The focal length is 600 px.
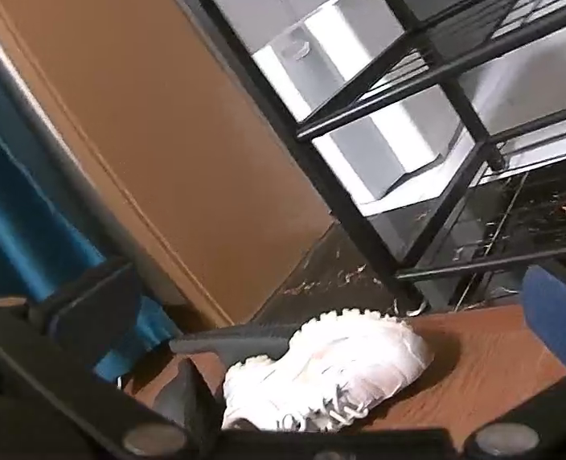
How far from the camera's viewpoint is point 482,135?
0.842 meters

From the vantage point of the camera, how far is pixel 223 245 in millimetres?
984

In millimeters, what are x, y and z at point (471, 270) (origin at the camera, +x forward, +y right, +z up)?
(594, 192, -45)

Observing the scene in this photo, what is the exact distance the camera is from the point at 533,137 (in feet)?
2.852

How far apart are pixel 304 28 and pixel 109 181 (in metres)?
0.412

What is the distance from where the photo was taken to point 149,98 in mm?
941

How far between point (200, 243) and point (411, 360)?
1.661 ft

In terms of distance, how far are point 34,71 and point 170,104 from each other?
0.233m

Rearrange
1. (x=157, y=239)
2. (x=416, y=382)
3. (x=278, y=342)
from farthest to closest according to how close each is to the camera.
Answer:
(x=157, y=239) > (x=278, y=342) > (x=416, y=382)

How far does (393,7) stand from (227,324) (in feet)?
1.830

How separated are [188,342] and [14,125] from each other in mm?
443

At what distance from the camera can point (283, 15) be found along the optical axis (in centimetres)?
116.8

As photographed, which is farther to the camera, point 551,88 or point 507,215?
point 551,88

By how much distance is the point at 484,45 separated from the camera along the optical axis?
0.433m

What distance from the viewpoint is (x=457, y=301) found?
660mm

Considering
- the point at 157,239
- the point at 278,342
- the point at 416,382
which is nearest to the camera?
the point at 416,382

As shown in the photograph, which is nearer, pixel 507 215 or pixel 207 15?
pixel 207 15

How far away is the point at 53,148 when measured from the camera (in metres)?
0.912

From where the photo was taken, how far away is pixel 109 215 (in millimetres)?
951

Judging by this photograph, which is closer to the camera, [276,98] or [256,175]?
[276,98]

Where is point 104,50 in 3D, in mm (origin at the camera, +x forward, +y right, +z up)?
(900, -292, 278)

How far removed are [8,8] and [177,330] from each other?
0.562m

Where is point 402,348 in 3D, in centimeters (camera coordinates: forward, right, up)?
(52.9, 10.5, -10.9)
